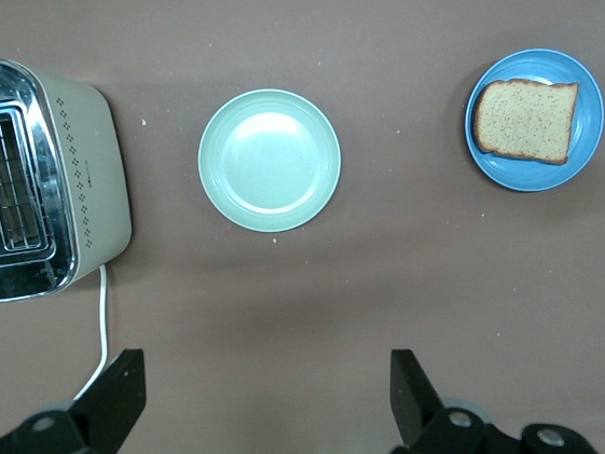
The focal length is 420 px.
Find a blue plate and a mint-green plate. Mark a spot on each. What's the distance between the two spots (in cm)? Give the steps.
Blue plate: at (549, 66), depth ≈ 59.5 cm
Mint-green plate: at (269, 149), depth ≈ 60.1 cm
Gap in the image plane ≈ 42.0 cm
Depth gap = 60.1 - 59.5 = 0.6 cm
Total distance = sqrt(gap in the image plane^2 + depth gap^2) = sqrt(42.0^2 + 0.6^2) = 42.0 cm
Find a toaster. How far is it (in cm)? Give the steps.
Position in the image: (37, 129)
Edges: (39, 71), (39, 296)
Size in the image = 296 - 71 = 225 px
Real size ≈ 23.7 cm
Distance from the camera = focal length * real size / size in the image = 420 * 23.7 / 225 = 44.2 cm
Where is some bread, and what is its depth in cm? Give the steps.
Position in the image: (523, 117)
Edges: (475, 110), (570, 124)
Size in the image = sqrt((570 - 475)^2 + (124 - 110)^2) = 96 px
Real size ≈ 13.9 cm
Distance from the camera = focal length * real size / size in the image = 420 * 13.9 / 96 = 60.8 cm
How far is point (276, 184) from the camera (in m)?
0.61
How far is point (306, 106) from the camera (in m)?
0.58
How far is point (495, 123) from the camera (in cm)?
58.6
